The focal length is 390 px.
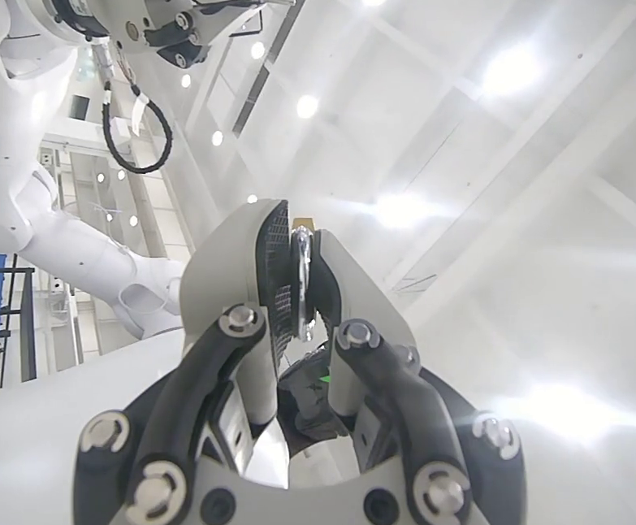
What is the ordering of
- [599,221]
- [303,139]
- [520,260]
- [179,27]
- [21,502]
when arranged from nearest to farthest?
1. [179,27]
2. [21,502]
3. [599,221]
4. [520,260]
5. [303,139]

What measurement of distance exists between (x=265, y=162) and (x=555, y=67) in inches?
237.64

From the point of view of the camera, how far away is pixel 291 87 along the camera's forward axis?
28.601ft

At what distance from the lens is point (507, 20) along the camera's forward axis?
6048 mm

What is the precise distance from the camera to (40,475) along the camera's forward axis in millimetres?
393

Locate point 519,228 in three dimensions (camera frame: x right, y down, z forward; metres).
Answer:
(3.062, -0.511, 5.920)

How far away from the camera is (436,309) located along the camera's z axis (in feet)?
22.567

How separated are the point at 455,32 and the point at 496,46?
2.813 ft

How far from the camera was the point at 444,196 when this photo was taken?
7.097 meters

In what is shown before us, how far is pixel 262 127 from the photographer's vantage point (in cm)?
921.8

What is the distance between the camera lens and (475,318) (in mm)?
6467

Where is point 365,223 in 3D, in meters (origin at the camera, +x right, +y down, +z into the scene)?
(0.993, -0.819, 8.084)

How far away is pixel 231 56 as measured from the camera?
918.4cm

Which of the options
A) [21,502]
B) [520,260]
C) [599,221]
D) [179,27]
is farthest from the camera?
[520,260]

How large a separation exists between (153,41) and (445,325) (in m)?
7.049

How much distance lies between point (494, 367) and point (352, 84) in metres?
6.230

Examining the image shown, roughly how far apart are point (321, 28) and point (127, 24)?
9.612 meters

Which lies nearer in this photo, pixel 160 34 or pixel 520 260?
pixel 160 34

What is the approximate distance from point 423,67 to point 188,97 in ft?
20.246

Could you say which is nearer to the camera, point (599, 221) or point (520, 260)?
point (599, 221)

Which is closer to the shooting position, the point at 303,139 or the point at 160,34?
the point at 160,34

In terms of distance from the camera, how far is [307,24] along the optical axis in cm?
846.7

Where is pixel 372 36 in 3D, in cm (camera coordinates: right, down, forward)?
(114.4, -470.4, 784.4)
